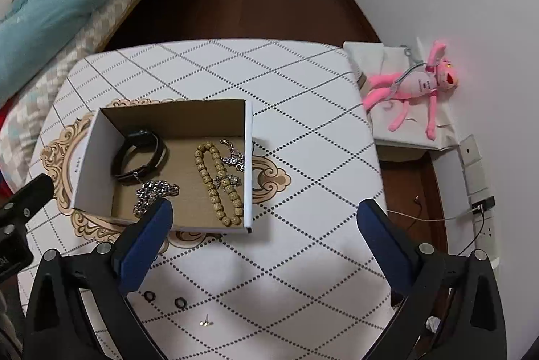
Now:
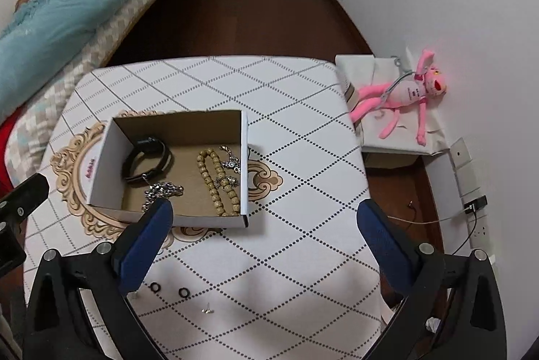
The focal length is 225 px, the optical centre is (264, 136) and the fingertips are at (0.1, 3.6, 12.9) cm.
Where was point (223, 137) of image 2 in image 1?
[225, 130]
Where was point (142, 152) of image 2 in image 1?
[134, 146]
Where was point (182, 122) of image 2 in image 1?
[179, 112]
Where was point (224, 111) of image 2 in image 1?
[226, 101]
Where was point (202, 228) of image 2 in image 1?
[200, 233]
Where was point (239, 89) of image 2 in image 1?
[242, 75]
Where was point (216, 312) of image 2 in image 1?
[215, 324]
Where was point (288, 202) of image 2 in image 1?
[297, 205]
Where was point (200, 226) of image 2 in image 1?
[197, 231]
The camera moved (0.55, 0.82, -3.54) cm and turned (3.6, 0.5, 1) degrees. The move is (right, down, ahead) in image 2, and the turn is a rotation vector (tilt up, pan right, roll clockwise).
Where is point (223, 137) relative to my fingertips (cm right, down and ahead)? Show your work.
In image 1: (225, 130)
Lens distortion: small
Without the rotation = (225, 130) rotated by (-3.6, -0.5, -1) degrees = (223, 145)
Parallax in y = 145 - 137 = 8 px, too small to triangulate
Depth: about 29.1 cm
Right of the camera = (x - centre x) * depth / focal length = (223 - 264) * 29.1 / 225 = -5.3 cm
Down from the camera = (y - centre y) * depth / focal length = (137 - 136) * 29.1 / 225 = 0.1 cm
From the fingertips = (right, down, depth) - fingertips = (-5.3, 0.1, 29.1) - (0.1, 3.6, 12.9) = (-5.4, -3.5, 16.2) cm
Between the fingers? no
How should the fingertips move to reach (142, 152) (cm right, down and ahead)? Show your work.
In image 1: (134, 146)
Lens distortion: too large to triangulate
Depth: about 28.6 cm
Right of the camera: about -17.3 cm
Down from the camera: about 2.3 cm
From the fingertips = (right, down, depth) - fingertips = (-17.3, 2.3, 28.6) - (0.1, 3.6, 12.9) = (-17.4, -1.3, 15.7) cm
Between the fingers? no
